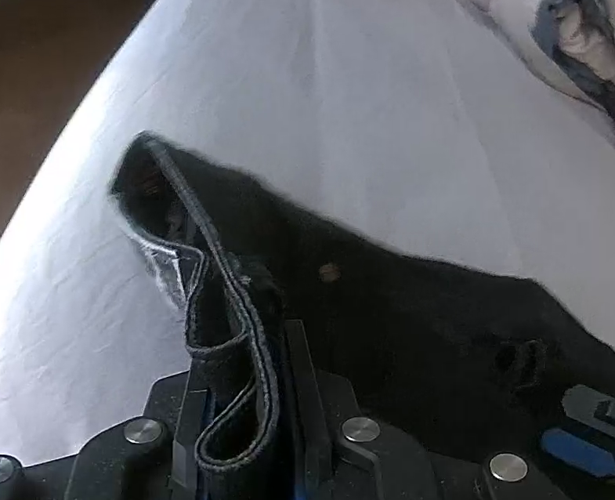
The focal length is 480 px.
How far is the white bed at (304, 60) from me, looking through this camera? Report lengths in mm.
461
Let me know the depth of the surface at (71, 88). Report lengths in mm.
1070
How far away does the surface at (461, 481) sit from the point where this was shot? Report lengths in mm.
75
